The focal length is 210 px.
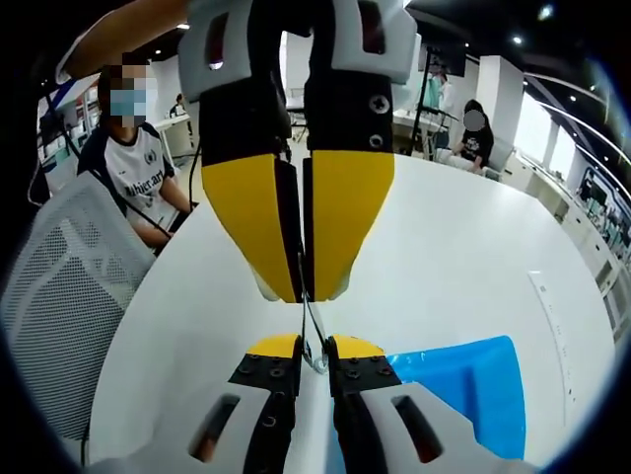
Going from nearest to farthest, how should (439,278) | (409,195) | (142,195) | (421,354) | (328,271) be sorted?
(328,271)
(421,354)
(439,278)
(409,195)
(142,195)

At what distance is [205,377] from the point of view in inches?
4.92

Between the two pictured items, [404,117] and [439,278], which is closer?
[439,278]

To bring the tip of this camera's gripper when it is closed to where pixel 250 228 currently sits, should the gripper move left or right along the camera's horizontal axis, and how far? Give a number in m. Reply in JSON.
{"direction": "left", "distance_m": 0.022}

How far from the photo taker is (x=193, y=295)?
0.602 ft

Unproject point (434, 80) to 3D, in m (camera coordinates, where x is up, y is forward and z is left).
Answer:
(1.279, 1.094, -0.926)

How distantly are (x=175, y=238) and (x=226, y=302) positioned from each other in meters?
0.145

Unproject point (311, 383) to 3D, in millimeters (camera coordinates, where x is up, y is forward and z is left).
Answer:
(-109, 133, 5)

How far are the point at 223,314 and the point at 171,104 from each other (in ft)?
13.611

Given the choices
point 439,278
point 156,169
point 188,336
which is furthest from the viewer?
point 156,169

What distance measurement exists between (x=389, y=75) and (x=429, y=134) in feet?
7.641

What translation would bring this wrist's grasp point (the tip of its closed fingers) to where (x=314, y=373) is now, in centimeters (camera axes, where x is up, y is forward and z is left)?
(-4.2, 1.4, 0.7)

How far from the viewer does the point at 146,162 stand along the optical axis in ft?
1.659

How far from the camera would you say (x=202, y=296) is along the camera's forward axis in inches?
7.27

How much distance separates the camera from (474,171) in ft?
4.754

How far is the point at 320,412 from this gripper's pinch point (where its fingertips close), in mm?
64

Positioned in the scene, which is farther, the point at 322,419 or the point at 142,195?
the point at 142,195

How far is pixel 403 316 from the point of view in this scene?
17.9 cm

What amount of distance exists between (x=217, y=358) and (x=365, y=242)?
0.682 feet

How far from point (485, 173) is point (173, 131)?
426.1 centimetres

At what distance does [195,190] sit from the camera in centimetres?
191.4

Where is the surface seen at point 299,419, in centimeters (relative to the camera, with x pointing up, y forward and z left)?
(-12.9, 11.0, 1.4)

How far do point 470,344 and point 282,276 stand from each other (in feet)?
0.453

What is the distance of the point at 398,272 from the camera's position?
0.727ft

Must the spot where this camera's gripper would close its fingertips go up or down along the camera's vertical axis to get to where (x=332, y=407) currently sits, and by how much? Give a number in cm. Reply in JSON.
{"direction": "down", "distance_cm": 6.1}

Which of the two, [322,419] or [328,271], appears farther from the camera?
[322,419]

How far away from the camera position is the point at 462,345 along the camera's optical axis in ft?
0.339
